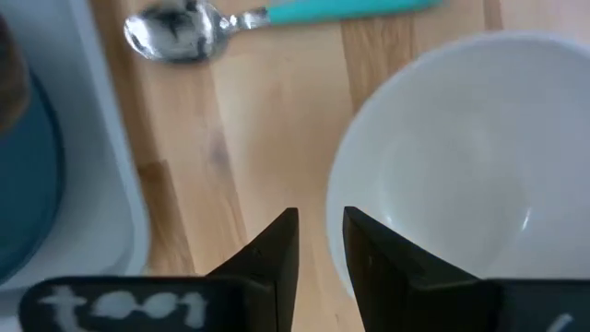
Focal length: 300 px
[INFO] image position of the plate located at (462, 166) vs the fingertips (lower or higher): Higher.
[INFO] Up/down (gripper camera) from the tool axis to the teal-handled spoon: Up.
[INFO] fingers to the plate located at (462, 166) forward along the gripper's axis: 97 mm.
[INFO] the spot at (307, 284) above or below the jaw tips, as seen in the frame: Below.
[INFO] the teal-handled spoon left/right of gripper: Left.
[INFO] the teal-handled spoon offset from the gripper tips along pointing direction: 101 mm.
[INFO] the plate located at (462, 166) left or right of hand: Right.
